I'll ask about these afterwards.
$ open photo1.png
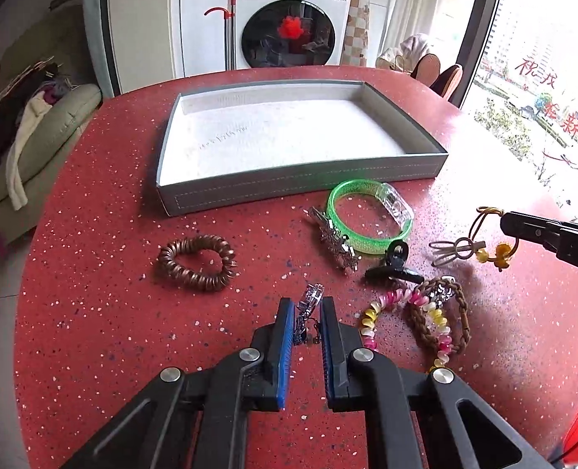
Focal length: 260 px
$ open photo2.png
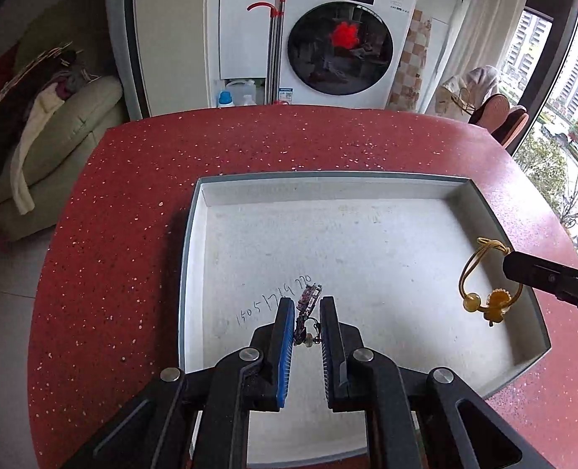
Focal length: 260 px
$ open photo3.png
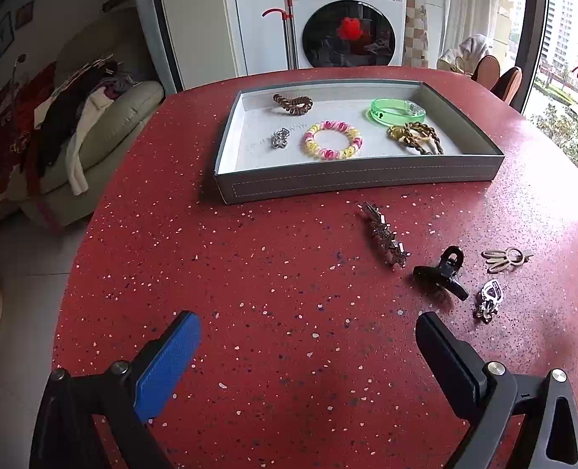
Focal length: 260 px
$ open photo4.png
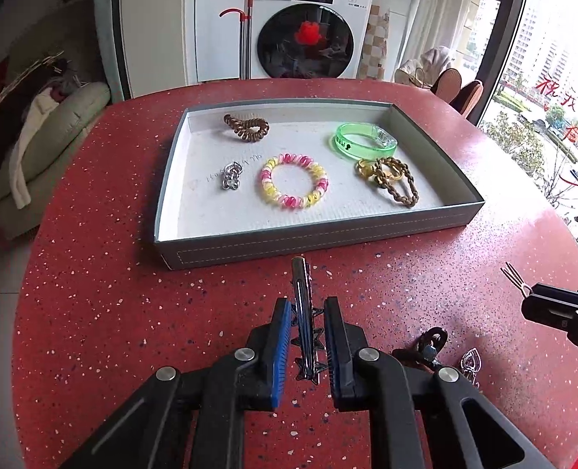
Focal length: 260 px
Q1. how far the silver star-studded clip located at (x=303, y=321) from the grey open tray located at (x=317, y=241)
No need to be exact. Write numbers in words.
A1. Three inches

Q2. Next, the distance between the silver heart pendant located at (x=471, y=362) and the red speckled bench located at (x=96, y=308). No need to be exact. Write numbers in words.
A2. Eleven inches

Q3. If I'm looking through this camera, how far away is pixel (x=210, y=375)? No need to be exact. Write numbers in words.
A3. Three inches

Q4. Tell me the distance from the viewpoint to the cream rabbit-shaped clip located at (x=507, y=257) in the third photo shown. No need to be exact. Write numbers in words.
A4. Six inches

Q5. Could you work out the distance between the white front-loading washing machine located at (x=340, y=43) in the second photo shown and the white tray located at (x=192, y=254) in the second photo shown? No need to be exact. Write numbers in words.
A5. Forty-six inches

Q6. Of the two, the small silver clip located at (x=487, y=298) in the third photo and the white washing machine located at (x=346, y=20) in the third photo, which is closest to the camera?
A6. The small silver clip

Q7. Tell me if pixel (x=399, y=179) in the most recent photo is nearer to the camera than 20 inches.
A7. Yep

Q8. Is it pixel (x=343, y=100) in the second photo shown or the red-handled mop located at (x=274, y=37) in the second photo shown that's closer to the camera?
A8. The red-handled mop located at (x=274, y=37) in the second photo shown

